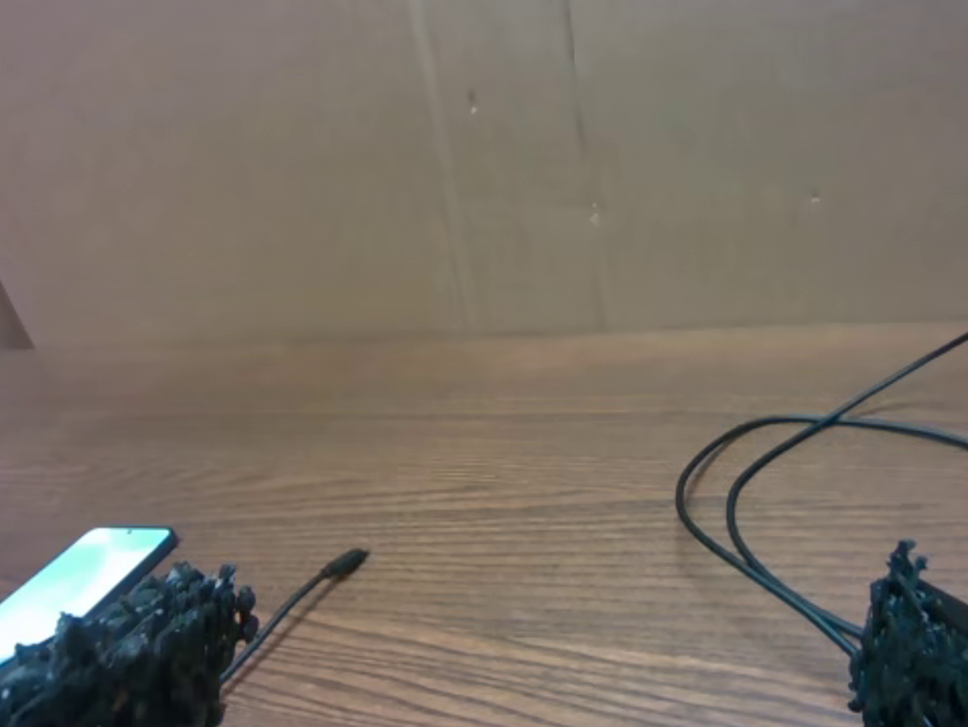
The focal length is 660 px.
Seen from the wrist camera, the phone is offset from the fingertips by 29.1 cm left.
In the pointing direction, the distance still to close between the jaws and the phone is 26.0 cm.
